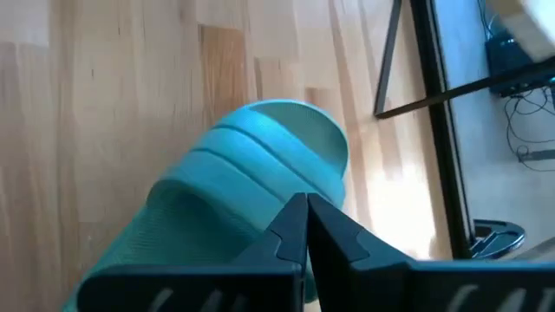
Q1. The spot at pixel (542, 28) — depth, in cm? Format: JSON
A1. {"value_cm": 15.5}

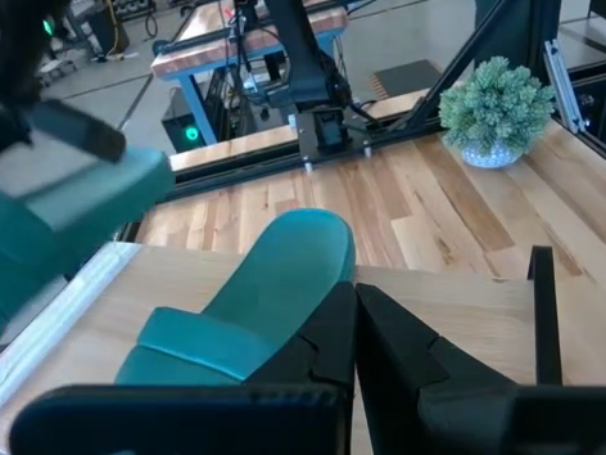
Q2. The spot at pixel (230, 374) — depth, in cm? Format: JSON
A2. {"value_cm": 20.0}

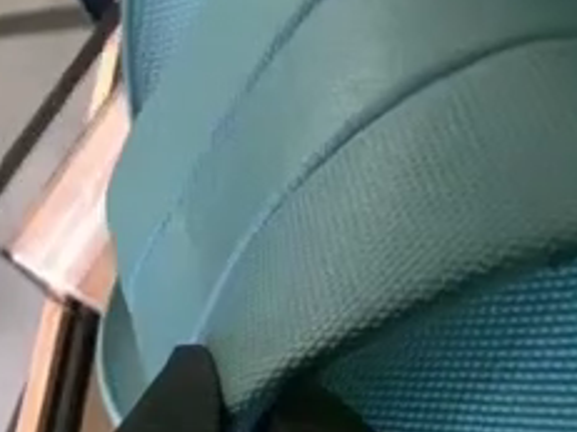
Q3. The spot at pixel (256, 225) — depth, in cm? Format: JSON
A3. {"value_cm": 10.9}

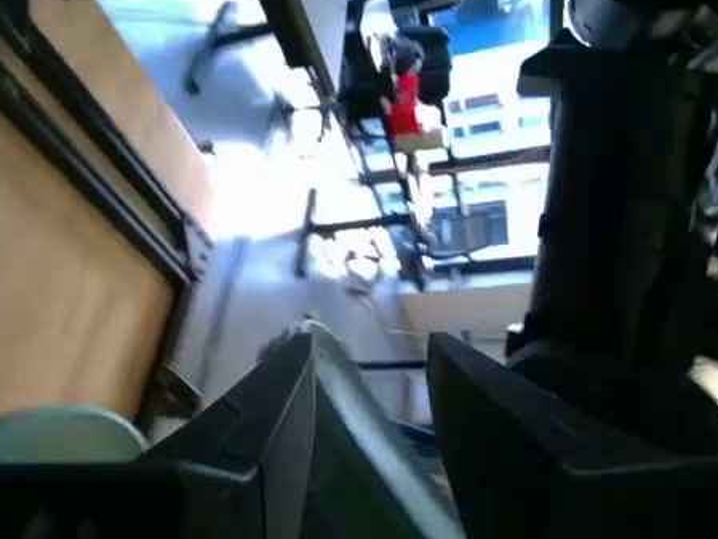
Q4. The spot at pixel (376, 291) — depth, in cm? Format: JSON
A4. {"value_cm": 501.5}

